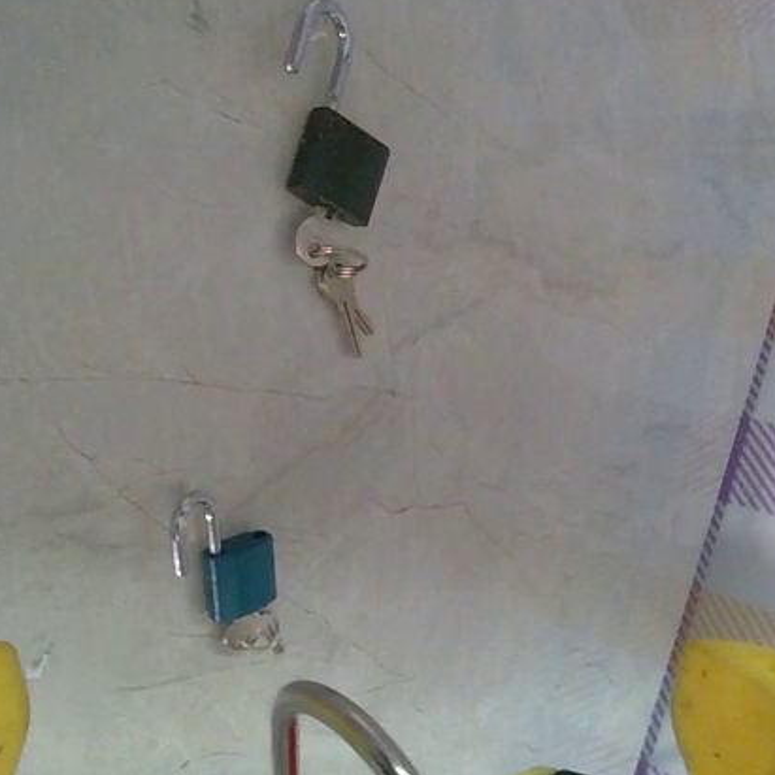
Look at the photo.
<question>Rejecting the object shown lower in the frame, which of the blue lock at (238,574) or the black lock at (336,157) would be chosen?</question>
<answer>the black lock</answer>
<question>Someone sharing the camera's viewpoint is told to glance toward the blue lock at (238,574). With 12 o'clock straight ahead, should they glance nearer 9 o'clock or 3 o'clock?</question>
<answer>9 o'clock</answer>
<question>If this photo were turned upside down, which would then appear lower in it: the blue lock at (238,574) or the black lock at (336,157)?</question>
<answer>the black lock</answer>
